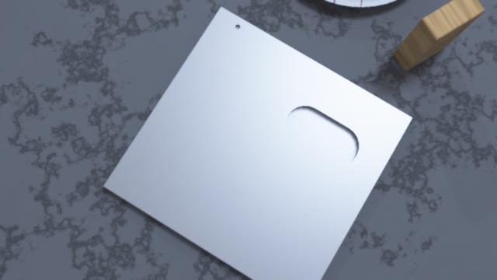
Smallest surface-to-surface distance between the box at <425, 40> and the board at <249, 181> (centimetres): 3.4
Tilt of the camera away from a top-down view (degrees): 10
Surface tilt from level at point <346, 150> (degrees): 0
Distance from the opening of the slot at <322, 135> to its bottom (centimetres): 0.6
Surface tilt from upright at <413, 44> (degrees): 0
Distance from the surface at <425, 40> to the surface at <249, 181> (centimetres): 16.9
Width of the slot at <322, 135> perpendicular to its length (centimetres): 3.3
